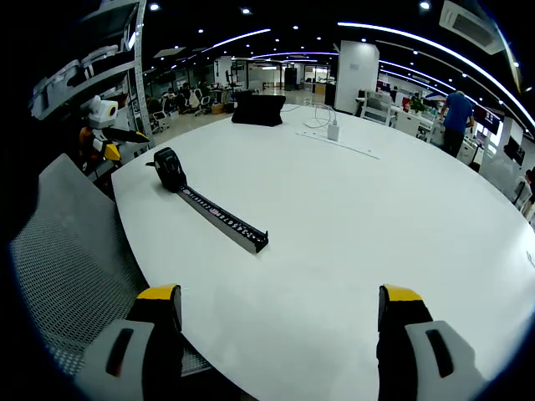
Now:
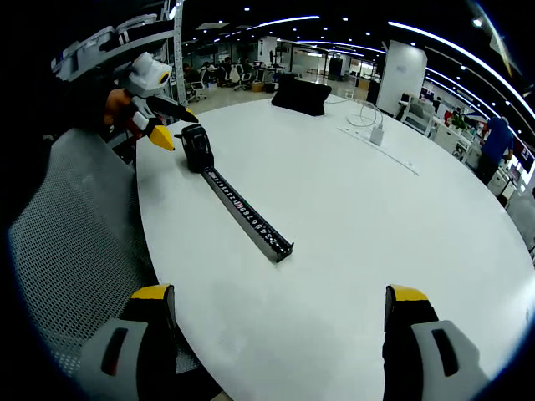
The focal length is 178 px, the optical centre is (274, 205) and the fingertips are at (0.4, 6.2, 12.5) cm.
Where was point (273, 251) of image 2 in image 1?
[252, 243]
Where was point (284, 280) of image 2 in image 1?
[266, 267]
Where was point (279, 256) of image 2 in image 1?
[257, 246]
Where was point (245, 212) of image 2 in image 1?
[221, 216]
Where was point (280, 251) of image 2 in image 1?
[257, 241]
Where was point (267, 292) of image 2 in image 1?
[253, 283]
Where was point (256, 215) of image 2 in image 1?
[230, 216]
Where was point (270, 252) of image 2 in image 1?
[250, 245]
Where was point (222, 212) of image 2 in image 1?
[201, 222]
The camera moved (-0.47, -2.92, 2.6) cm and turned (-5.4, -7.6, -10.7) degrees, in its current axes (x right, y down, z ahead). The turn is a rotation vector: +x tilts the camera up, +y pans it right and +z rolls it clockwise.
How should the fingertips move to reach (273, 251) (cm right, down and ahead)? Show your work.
Match in image 1: (252, 243)
Lens distortion: small
Without the rotation = (252, 243) rotated by (5.4, 7.6, 10.7) degrees = (271, 223)
Shift in y = 223 - 251 = -28 px
Pixels from centre = 223 - 205 = 18 px
Depth = (focal length * move down - pixels from centre * move ahead) / shift = (178 * (-2.92) - 18 * 2.6) / (-28) = (-519.76 - 46.8) / (-28) = -566.56 / (-28) = 20.2 cm
Right of the camera = (x - centre x) * depth / focal length = (273 - 274) * 20.2 / 178 = -0.1 cm
Down from the camera = (y - centre y) * depth / focal length = (251 - 205) * 20.2 / 178 = 5.2 cm
From the fingertips = (right, down, depth) - fingertips = (-0.1, 5.2, 20.2) - (0.4, 6.2, 12.5) = (-0.5, -1.0, 7.7) cm
Would closing now pinch that exact spot? no
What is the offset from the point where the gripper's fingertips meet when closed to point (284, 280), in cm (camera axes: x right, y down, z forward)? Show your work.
Match in image 1: (266, 267)
Lens distortion: small
Without the rotation = (266, 267) rotated by (5.4, 7.6, 10.7) degrees = (280, 248)
Shift in y = 248 - 280 = -32 px
Pixels from centre = 248 - 205 = 43 px
Depth = (focal length * move down - pixels from centre * move ahead) / shift = (178 * (-2.92) - 43 * 2.6) / (-32) = (-519.76 - 111.8) / (-32) = -631.56 / (-32) = 19.7 cm
Right of the camera ≈ 1.2 cm
Down from the camera ≈ 8.9 cm
From the fingertips = (right, down, depth) - fingertips = (1.2, 8.9, 19.7) - (0.4, 6.2, 12.5) = (0.8, 2.7, 7.2) cm
Would closing now pinch that exact spot? no
